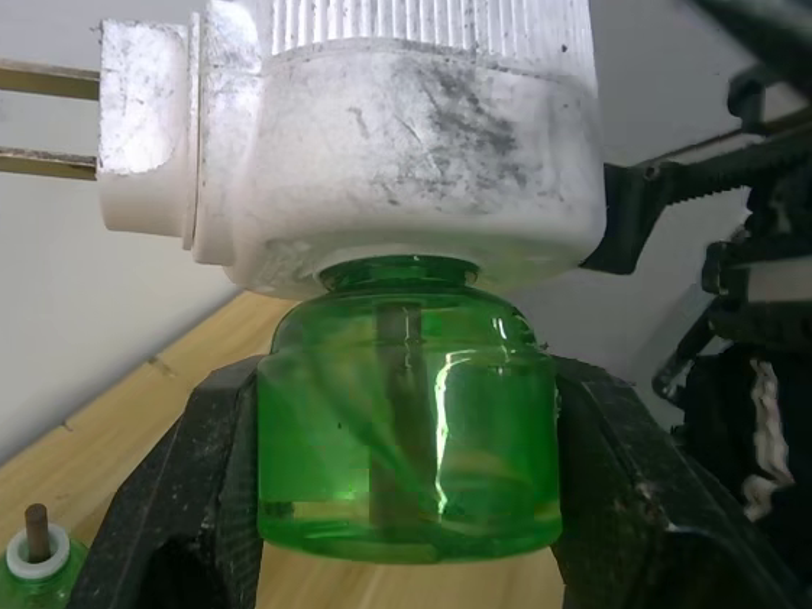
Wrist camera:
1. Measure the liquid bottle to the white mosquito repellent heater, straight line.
Approx. 1.3 in.
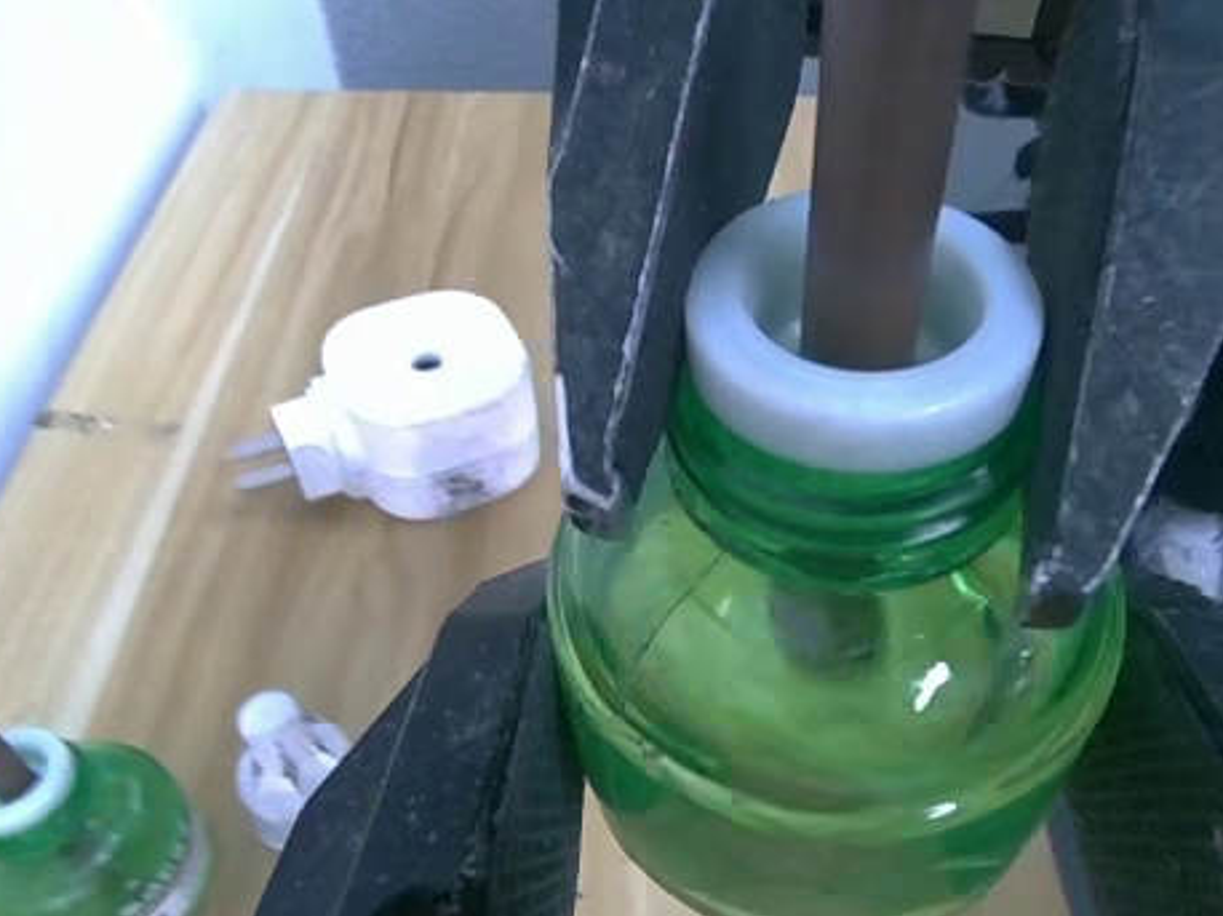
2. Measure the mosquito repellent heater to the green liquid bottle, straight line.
Approx. 9.4 in.
